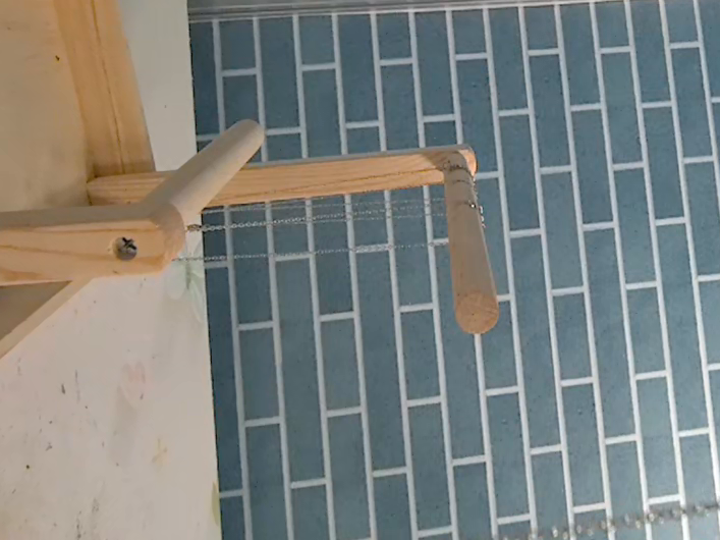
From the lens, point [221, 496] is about 0.773 meters away.
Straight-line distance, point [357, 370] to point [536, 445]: 0.200 meters.
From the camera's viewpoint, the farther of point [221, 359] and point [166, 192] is point [221, 359].
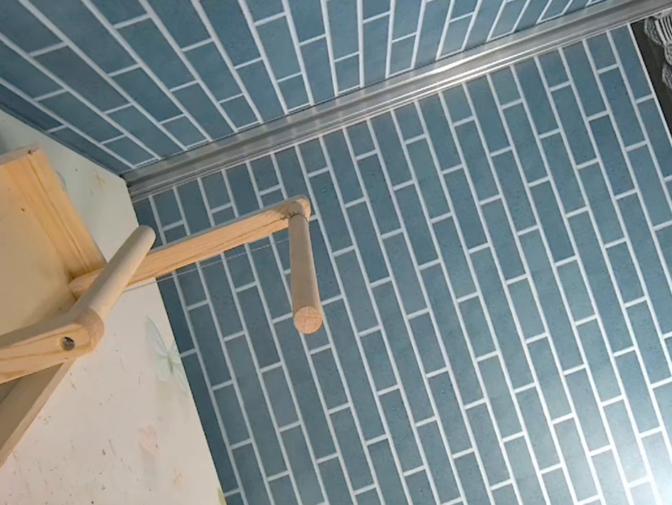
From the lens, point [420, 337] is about 0.726 meters away.
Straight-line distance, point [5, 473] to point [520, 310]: 0.637 meters.
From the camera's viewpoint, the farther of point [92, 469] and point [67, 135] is point [67, 135].
